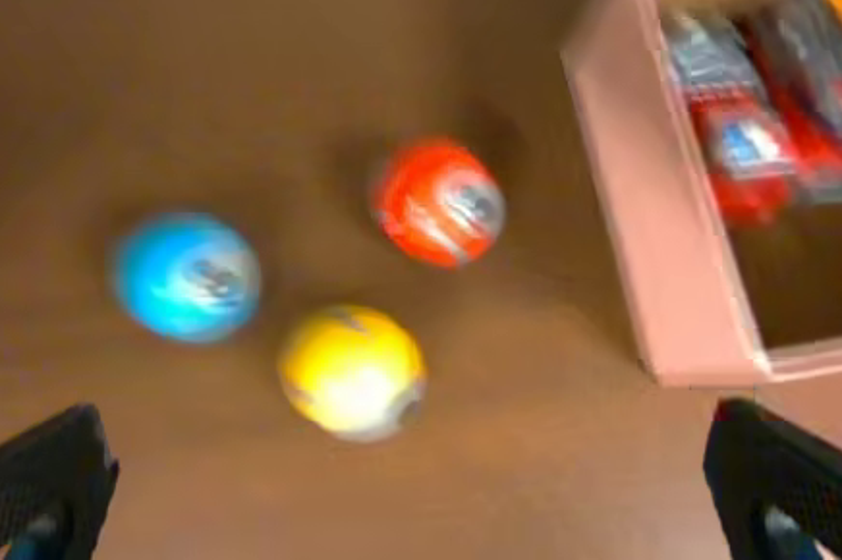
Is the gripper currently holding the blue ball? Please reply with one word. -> No
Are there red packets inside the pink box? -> Yes, there are.
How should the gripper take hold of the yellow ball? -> It should close its fingers evenly around opposite sides of the ball so that it does not roll away.
What is the remaining forward travel for the fingers to reach the blue ball located at (184, 275) in m? A rough figure will do. Reply in plain English. -> Counting only the direction the gripper points, the blue ball located at (184, 275) is ahead of the jaw tips by 0.17 m.
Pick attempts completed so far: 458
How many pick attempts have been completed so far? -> 458 pick attempts
